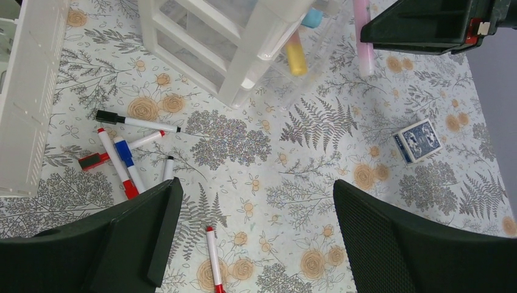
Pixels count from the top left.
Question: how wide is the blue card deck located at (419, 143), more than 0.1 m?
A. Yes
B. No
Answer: B

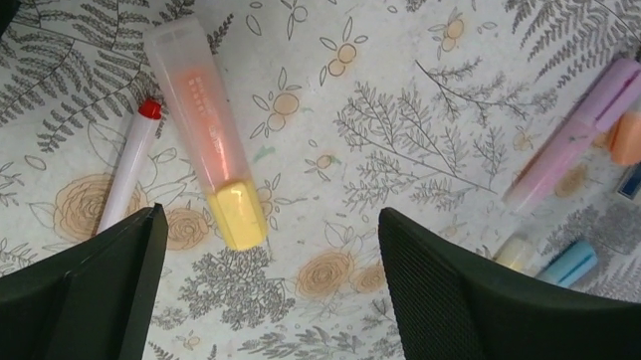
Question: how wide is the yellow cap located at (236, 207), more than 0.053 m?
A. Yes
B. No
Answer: B

